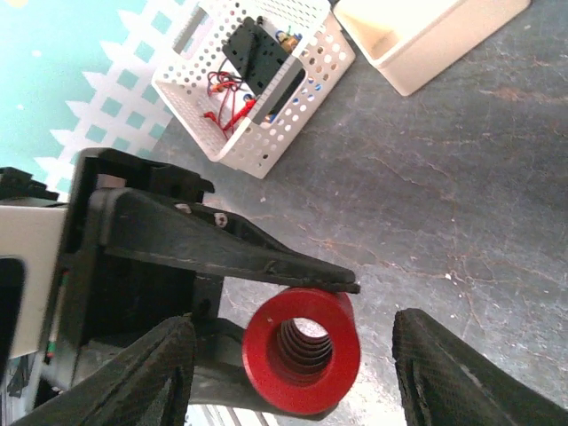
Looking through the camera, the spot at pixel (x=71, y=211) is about 12 centimeters away.
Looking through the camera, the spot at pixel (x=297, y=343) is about 11 centimeters away.
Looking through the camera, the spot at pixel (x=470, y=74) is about 32 centimeters away.
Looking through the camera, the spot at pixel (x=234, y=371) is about 11 centimeters away.
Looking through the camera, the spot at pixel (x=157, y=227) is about 11 centimeters away.
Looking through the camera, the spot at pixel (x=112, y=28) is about 58 centimeters away.
